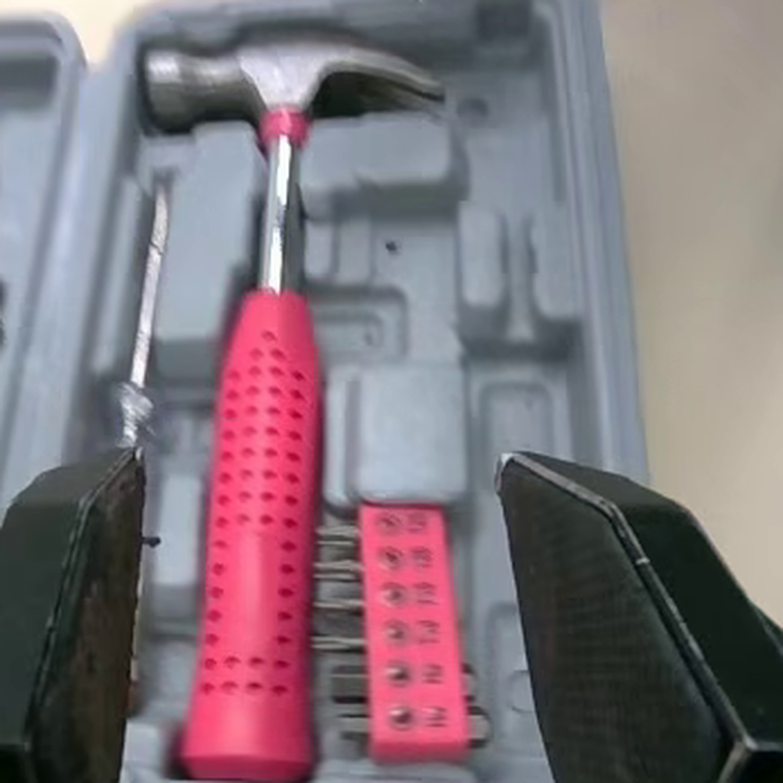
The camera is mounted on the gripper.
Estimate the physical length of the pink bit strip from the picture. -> approximately 47mm
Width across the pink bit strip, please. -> approximately 17mm
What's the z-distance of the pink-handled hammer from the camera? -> approximately 173mm
